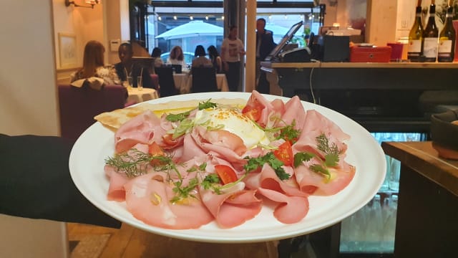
In real life, the green wine bottle located at (446, 39) is about 0.3 metres long.
The distance from the camera to the green wine bottle located at (446, 39) comes out to 3.0 metres.
